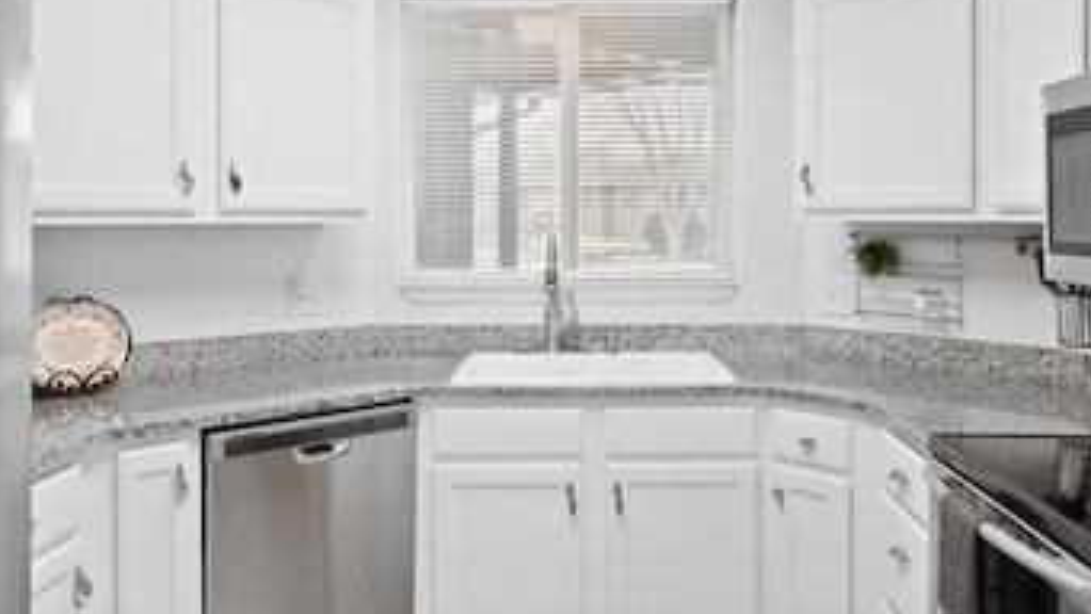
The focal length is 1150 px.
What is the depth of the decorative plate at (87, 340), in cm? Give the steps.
Edges: (30, 344), (133, 344)
Physical size ~ 26.4 cm
Size in the image = 133 - 30 = 103 px
Depth = focal length * physical size / size in the image = 1150 * 26.4 / 103 = 294.8 cm
